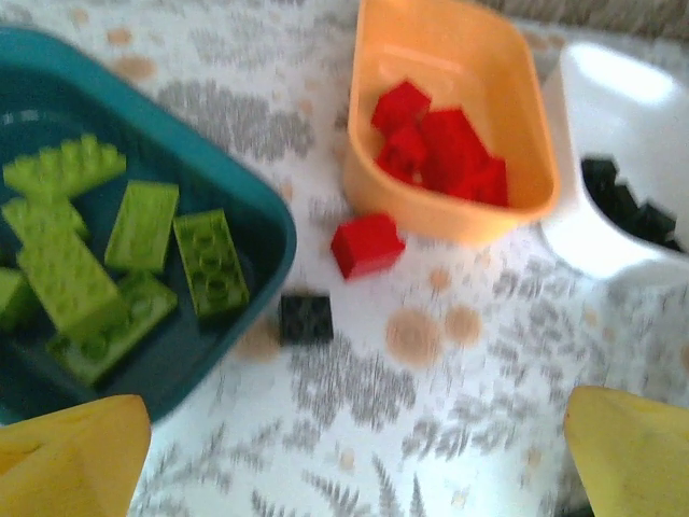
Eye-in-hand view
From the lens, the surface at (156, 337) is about 24.9 centimeters away.
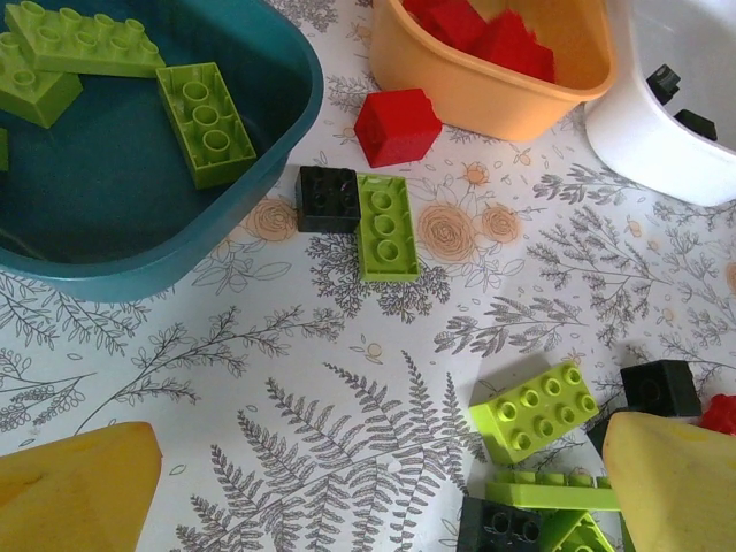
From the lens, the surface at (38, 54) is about 20.4 centimeters away.
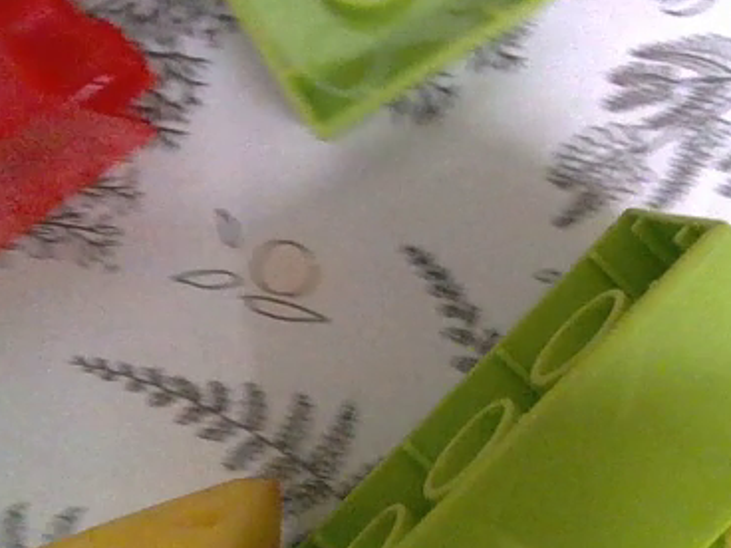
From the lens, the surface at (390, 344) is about 10.0 centimeters away.
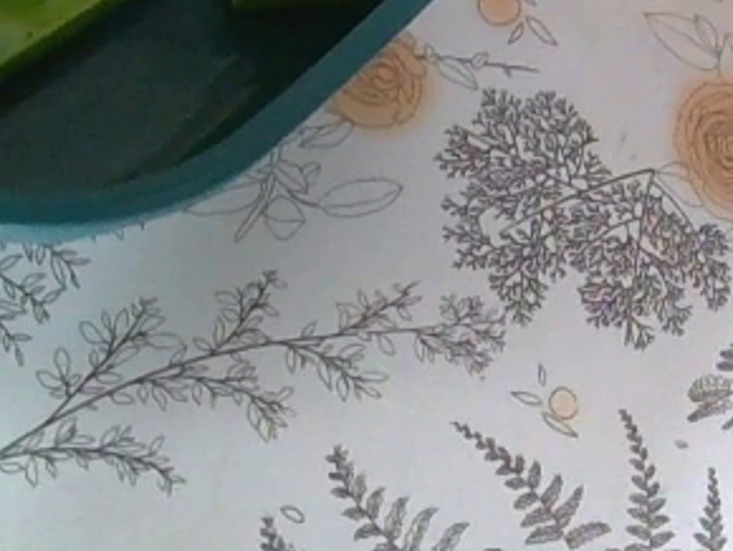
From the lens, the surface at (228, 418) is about 21.1 centimeters away.
